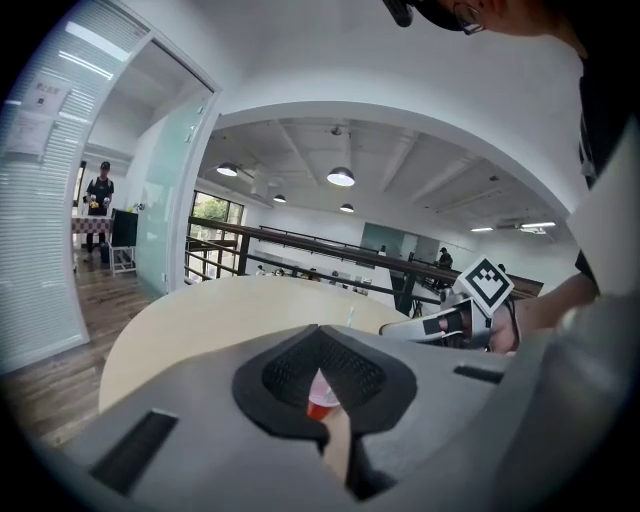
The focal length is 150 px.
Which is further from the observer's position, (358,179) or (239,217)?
(239,217)

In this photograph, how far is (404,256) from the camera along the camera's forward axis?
6249mm

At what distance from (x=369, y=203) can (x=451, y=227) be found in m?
4.082

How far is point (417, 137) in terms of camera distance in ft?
7.976

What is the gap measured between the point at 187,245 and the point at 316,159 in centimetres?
488.1

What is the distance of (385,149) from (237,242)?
6515 mm

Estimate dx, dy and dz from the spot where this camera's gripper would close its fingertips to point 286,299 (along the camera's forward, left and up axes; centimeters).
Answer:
(49.9, 14.4, -13.8)

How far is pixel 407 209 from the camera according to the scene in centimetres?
583.6

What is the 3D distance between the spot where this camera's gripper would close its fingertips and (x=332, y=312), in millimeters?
515

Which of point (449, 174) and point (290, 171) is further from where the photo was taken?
point (290, 171)

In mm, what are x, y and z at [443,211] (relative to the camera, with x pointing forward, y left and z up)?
(5187, -5256, 1796)

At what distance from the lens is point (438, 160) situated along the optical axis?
2889 mm

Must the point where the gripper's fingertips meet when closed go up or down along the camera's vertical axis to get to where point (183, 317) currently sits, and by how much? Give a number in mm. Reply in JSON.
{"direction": "down", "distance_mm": 123}

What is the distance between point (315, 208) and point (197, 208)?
14.898ft

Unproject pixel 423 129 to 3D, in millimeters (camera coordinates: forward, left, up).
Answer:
(893, -874, 1044)

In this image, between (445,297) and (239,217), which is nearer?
(445,297)

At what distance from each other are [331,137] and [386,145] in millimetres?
1387

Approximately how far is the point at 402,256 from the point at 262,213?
6850 mm

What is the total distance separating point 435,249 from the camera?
5958mm

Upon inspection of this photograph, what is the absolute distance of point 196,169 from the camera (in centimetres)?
108.8

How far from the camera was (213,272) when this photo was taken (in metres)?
5.244

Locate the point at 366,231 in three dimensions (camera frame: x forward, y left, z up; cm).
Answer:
(636.8, -206.9, 98.1)

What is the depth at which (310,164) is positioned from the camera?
15.267ft

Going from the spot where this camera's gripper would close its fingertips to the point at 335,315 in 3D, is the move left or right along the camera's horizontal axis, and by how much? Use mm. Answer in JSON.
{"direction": "right", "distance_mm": 57}

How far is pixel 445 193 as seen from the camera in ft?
13.512

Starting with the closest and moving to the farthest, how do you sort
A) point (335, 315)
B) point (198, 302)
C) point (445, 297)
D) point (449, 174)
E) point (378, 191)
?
point (445, 297) < point (198, 302) < point (335, 315) < point (449, 174) < point (378, 191)

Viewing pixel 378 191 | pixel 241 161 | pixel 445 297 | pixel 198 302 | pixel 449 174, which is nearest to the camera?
pixel 445 297
